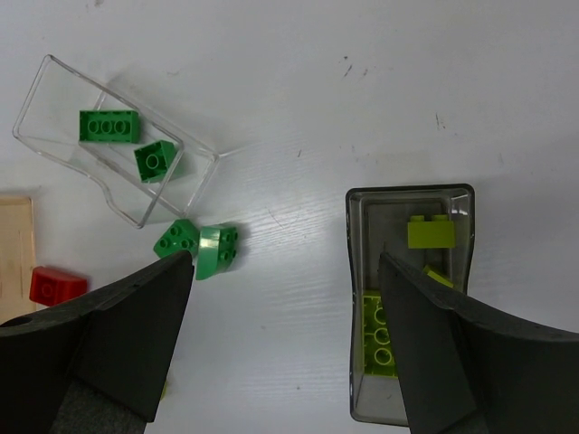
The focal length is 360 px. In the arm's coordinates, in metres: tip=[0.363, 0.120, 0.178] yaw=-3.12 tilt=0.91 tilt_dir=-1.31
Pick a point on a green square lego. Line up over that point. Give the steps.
Green square lego: pixel (218, 240)
Where the gripper would land: (346, 236)
Error right in the image: about -0.103 m
Error up in the image: about -0.003 m
Image right, in the arm's axes = (cos(yaw), sin(yaw)) = (cos(-3.12), sin(-3.12)) = (-1.000, -0.022)
Image up, in the arm's axes = (-sin(yaw), cos(yaw)) = (0.022, -1.000)
Move = error right * image right + error up * image up = -0.103 * (-1.000, -0.022) + (-0.003) * (0.022, -1.000) = (0.103, 0.005) m
Goal = tip + move = (0.363, 0.120) + (0.103, 0.005) = (0.466, 0.125) m
Length of the move = sqrt(0.103^2 + 0.005^2) = 0.103 m
Lined up before the move (within 0.02 m)? 0.103 >= 0.02, so no
